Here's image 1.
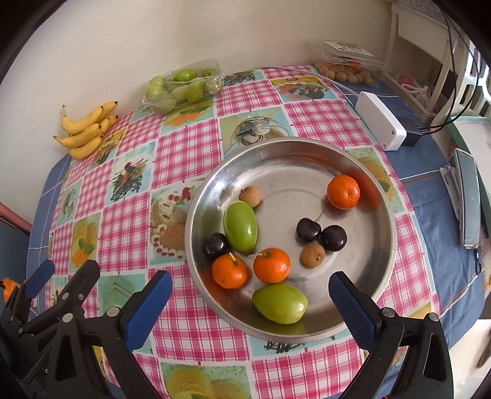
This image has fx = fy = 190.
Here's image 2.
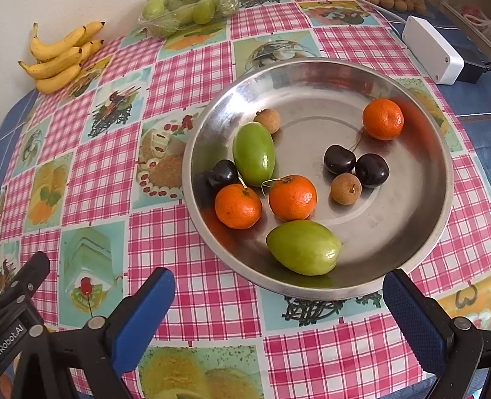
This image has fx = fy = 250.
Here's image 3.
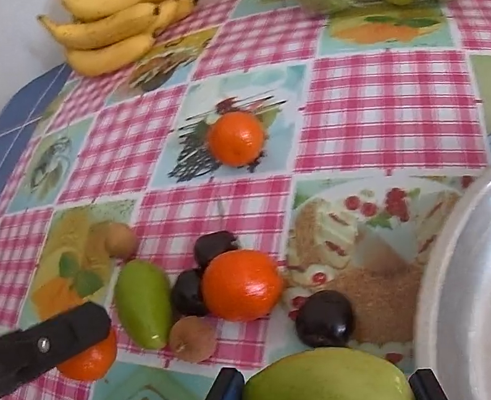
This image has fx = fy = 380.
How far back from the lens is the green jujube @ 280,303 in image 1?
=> Its depth is about 15.7 centimetres.
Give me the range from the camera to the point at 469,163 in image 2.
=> Somewhere near 18.4 centimetres.
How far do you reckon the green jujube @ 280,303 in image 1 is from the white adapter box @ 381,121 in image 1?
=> approx 30.5 centimetres
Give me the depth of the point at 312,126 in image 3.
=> Maybe 26.8 centimetres.
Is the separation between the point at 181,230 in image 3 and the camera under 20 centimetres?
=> No
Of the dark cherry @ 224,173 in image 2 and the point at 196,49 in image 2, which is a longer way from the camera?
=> The point at 196,49 in image 2 is farther.
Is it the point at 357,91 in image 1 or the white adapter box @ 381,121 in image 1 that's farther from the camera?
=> Farther: the point at 357,91 in image 1
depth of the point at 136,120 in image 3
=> Depth: 37.0 centimetres.
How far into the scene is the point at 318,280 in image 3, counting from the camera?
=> Close to 20.0 centimetres.
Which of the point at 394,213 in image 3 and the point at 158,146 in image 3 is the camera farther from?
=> I think the point at 158,146 in image 3.
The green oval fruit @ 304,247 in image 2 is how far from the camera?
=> It's 16.3 centimetres away.
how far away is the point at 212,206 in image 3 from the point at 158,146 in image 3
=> Around 10.2 centimetres.
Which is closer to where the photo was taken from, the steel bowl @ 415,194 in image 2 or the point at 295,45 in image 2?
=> The nearer one is the steel bowl @ 415,194 in image 2.
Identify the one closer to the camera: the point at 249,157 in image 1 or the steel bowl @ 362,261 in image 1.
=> The steel bowl @ 362,261 in image 1 is in front.
